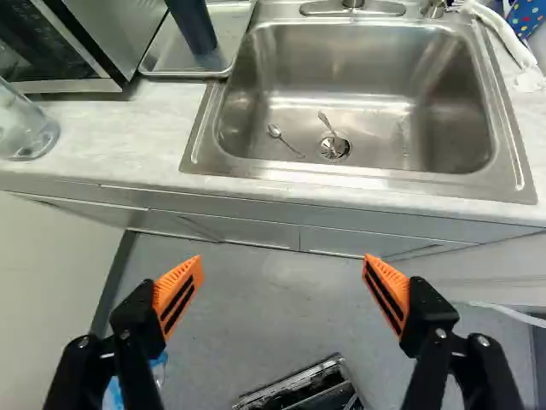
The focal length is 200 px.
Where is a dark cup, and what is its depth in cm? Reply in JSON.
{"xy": [194, 24], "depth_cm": 43.4}
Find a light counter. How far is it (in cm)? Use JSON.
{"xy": [110, 128], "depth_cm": 45.8}
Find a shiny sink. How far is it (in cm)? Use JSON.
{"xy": [374, 77], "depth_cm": 59.5}
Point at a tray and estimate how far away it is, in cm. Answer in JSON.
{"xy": [235, 26], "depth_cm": 51.9}
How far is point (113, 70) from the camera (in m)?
0.411
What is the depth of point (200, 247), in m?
1.250
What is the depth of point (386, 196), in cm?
35.0
